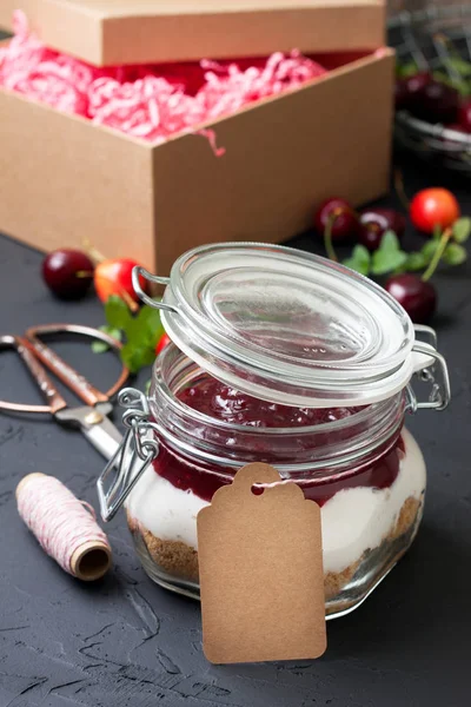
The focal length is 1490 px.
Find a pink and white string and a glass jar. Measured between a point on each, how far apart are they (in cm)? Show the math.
Pink and white string: pixel (58, 519), depth ≈ 51.4 cm
Glass jar: pixel (282, 410), depth ≈ 48.6 cm
Gap across the image ≈ 8.5 cm
Depth gap = 51.4 - 48.6 = 2.8 cm
Straight-line distance = √(gap across the image² + depth gap²) = √(8.5² + 2.8²) = 8.9 cm
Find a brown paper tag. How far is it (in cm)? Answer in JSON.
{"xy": [261, 572], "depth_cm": 47.0}
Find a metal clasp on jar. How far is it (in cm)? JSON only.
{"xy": [127, 454], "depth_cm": 52.1}
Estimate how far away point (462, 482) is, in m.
0.57
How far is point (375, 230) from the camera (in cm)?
76.5
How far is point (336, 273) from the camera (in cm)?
51.7
